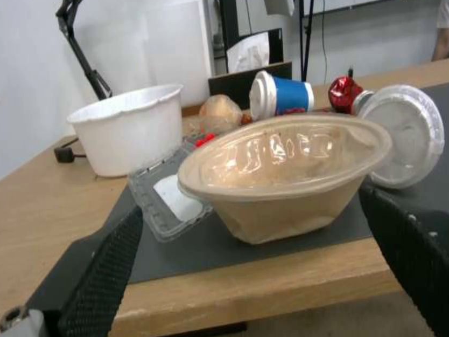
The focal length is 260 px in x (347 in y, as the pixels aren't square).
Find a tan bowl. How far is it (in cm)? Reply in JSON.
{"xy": [273, 191], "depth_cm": 19.7}
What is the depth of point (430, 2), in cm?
270.1
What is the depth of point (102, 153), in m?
0.455
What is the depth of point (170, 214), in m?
0.330
